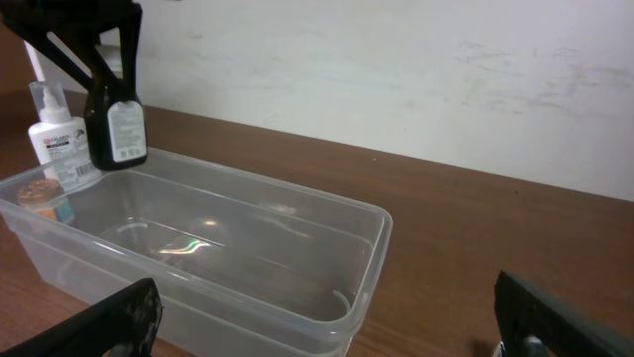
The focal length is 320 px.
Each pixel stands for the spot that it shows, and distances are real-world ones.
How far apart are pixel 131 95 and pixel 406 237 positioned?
1.114 ft

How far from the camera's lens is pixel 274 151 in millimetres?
612

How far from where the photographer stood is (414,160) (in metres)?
0.611

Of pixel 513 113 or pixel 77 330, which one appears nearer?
pixel 77 330

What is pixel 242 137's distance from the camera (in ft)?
2.176

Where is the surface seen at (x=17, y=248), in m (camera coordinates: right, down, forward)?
(-0.314, 0.075, 0.337)

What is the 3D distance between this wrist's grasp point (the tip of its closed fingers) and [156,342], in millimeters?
44

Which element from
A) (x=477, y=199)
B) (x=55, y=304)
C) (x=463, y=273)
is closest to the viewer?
(x=55, y=304)

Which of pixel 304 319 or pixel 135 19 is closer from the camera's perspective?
pixel 304 319

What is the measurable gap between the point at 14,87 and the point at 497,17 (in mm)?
1143

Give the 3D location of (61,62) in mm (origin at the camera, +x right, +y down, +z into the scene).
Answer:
(-208, -94, 263)

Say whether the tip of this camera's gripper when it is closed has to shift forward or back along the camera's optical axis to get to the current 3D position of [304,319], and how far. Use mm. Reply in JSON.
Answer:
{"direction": "forward", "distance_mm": 81}

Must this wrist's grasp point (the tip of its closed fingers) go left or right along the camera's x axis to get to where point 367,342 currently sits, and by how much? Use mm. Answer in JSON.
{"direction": "right", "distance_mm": 45}

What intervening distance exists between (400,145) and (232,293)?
1.623 ft

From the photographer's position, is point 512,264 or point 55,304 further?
point 512,264

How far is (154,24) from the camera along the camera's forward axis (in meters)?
0.700

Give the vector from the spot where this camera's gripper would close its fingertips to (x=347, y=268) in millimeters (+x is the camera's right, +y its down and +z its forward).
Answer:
(32, 52, 213)

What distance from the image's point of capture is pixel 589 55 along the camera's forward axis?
45.2cm

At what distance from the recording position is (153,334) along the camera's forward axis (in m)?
0.087

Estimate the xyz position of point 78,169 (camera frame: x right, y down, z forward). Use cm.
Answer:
(-23.9, -0.8, 32.3)

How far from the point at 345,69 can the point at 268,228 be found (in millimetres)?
379

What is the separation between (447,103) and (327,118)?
22.6 cm

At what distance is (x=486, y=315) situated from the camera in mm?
89

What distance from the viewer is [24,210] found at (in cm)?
24.8

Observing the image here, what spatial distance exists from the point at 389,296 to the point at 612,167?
18.13 inches

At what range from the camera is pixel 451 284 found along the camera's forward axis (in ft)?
1.112

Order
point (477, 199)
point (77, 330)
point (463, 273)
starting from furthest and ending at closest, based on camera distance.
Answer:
point (477, 199)
point (463, 273)
point (77, 330)
